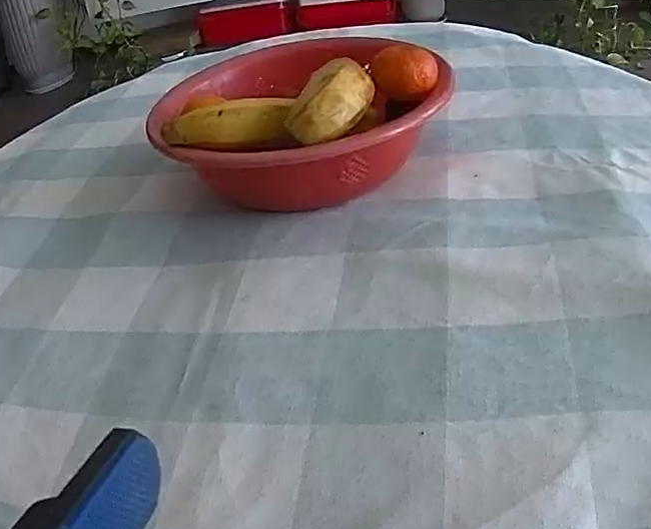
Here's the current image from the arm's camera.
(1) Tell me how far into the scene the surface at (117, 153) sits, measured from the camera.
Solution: 47.6cm, roughly.
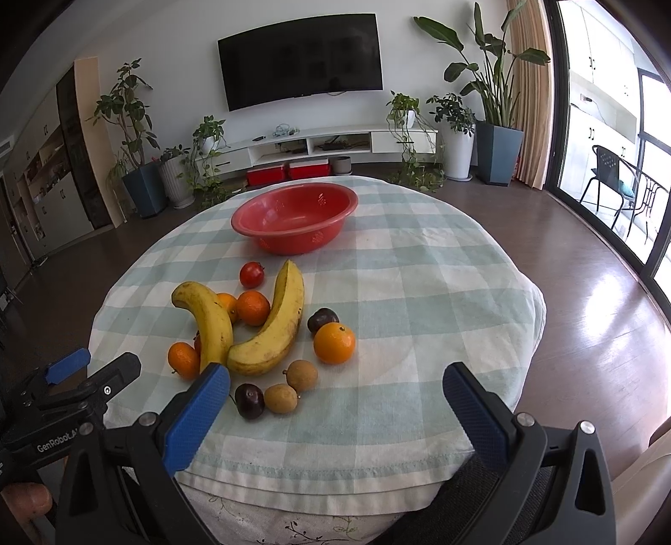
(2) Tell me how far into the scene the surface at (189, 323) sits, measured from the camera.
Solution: 25.8cm, roughly.
